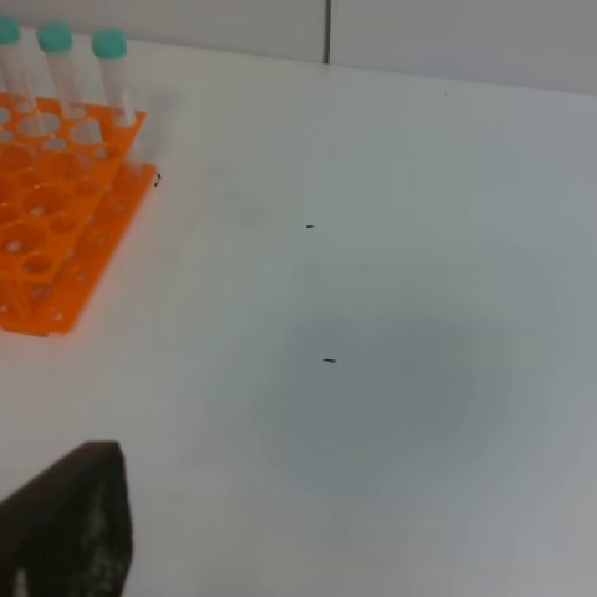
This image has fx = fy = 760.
**how far sideways is the rack at pixel column 30, row 238 from the tool tip
(in cm) Digits only. Positive means right.**
-19.8

**Approach-axis distance from fingertips to the rack at pixel column 30, row 238, please. (in cm) Digits only.**
35.2

